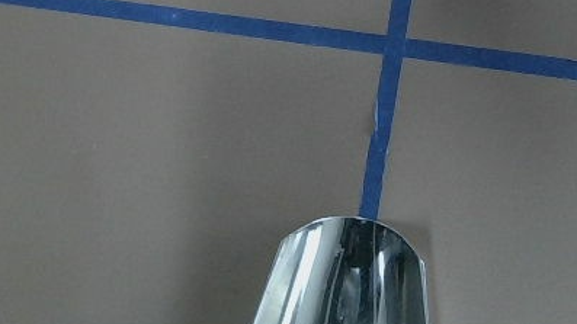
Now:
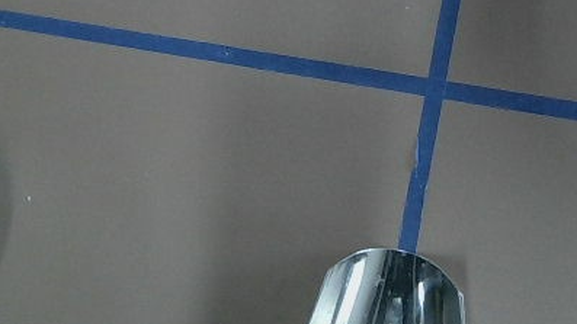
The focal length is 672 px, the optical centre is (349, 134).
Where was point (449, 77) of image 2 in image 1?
[409, 34]
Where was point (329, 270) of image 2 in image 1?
[283, 241]
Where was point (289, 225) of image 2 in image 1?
[245, 195]
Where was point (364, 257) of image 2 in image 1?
[320, 227]
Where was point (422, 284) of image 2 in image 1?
[382, 253]
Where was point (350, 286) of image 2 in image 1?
[306, 257]
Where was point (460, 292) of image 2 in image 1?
[421, 260]
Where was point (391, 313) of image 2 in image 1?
[349, 284]
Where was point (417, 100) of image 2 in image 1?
[376, 60]
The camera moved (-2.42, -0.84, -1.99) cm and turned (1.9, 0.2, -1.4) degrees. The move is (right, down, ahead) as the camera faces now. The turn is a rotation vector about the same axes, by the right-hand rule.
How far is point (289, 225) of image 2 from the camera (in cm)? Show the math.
Same point in image 1: (245, 195)
Lens distortion: small
Without the rotation = (245, 195) rotated by (-1.9, -0.2, 1.4) degrees = (240, 215)
Parallax in x = 240 - 289 = -49 px
Pixels from centre = 240 - 349 = -109 px
Depth = (focal length × move right - pixels from centre × move ahead) / parallax = (672 × (-2.42) - (-109) × (-1.99)) / (-49) = (-1626.24 - 216.91) / (-49) = -1843.15 / (-49) = 37.6 cm
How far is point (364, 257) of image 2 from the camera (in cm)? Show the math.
Same point in image 1: (320, 227)
Lens distortion: small
Without the rotation = (320, 227) rotated by (-1.9, -0.2, 1.4) degrees = (315, 249)
Parallax in x = 315 - 364 = -49 px
Pixels from centre = 315 - 349 = -34 px
Depth = (focal length × move right - pixels from centre × move ahead) / parallax = (672 × (-2.42) - (-34) × (-1.99)) / (-49) = (-1626.24 - 67.66) / (-49) = -1693.9 / (-49) = 34.6 cm
